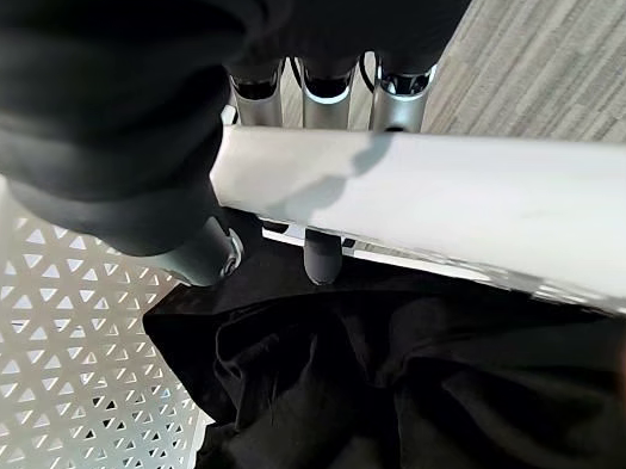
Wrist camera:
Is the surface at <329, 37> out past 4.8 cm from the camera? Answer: yep
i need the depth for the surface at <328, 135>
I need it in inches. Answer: roughly 4.0 in
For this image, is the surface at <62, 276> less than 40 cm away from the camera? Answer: yep
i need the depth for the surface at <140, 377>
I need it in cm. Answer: roughly 20.9 cm
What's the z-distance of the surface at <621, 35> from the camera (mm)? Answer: roughly 738 mm
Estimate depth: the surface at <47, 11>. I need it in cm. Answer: roughly 4.3 cm
